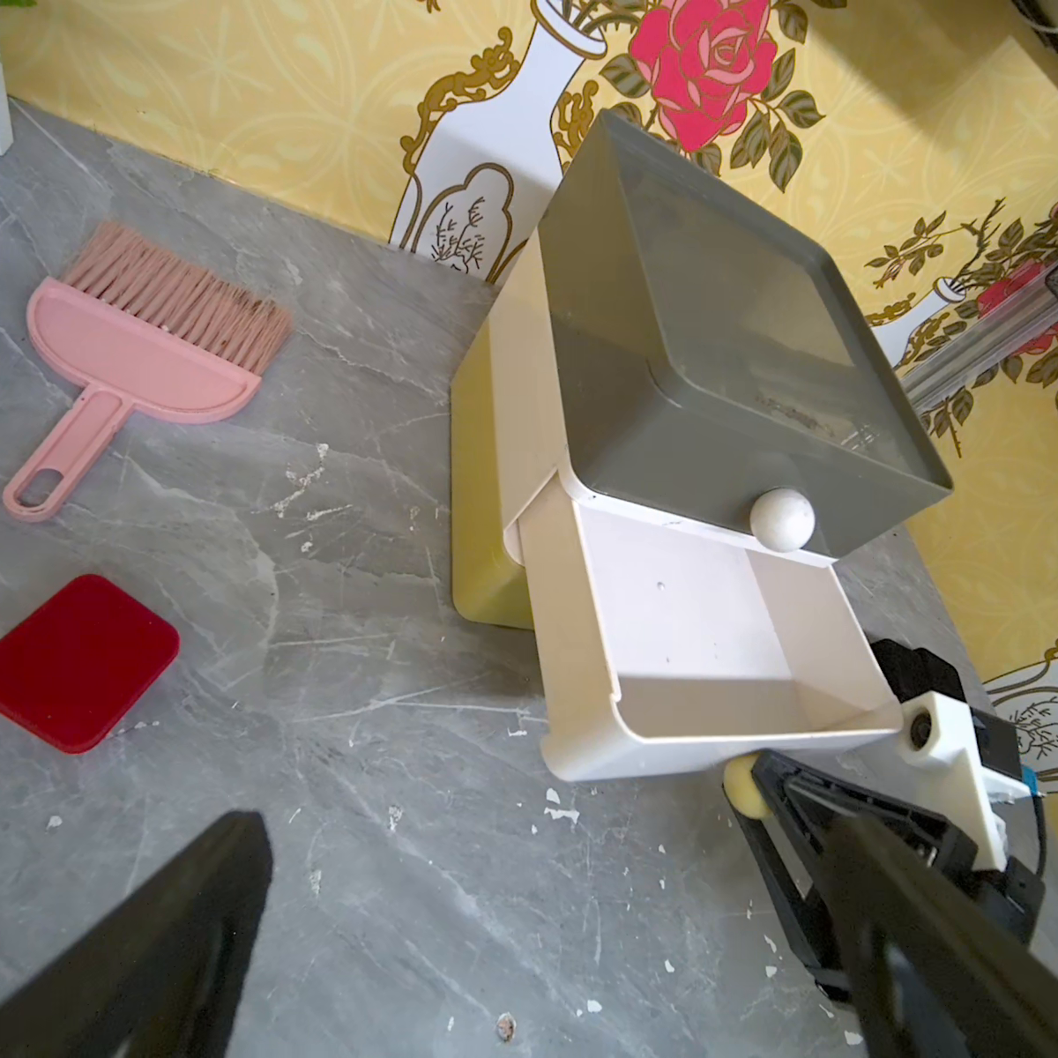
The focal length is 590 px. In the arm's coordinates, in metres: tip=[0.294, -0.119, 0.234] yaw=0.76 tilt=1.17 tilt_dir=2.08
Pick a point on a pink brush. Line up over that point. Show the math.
Pink brush: at (146, 328)
Going straight down, the gripper lands at: (274, 927)
Error right in the picture ≈ -0.144 m
Error up in the picture ≈ 0.279 m
Picture right, in the arm's axes = (cos(yaw), sin(yaw)) = (cos(0.76), sin(0.76)) = (0.725, 0.689)
Picture up, in the arm's axes = (-sin(yaw), cos(yaw)) = (-0.689, 0.725)
Move = error right · picture right + error up · picture up = -0.144 · (0.725, 0.689) + 0.279 · (-0.689, 0.725) = (-0.297, 0.103) m
Goal = tip + move = (0.294, -0.119) + (-0.297, 0.103) = (-0.003, -0.016) m
Length of the move = √((-0.297)² + 0.103²) = 0.314 m
Lined up already (within 0.02 m)? 0.314 ≥ 0.02, so no
